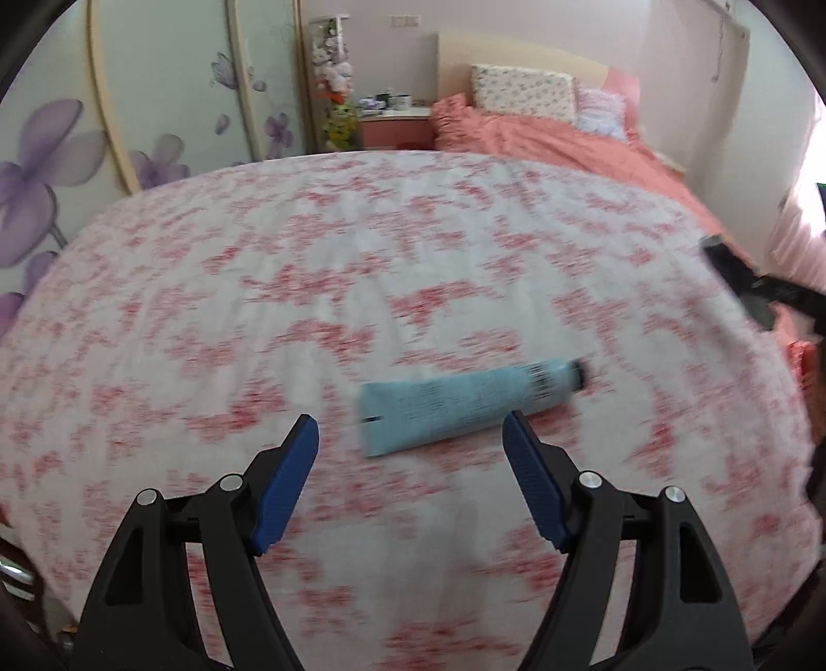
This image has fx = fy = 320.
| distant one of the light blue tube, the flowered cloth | the flowered cloth |
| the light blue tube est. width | 1.1 in |
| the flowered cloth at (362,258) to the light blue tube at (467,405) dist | 5.6 in |
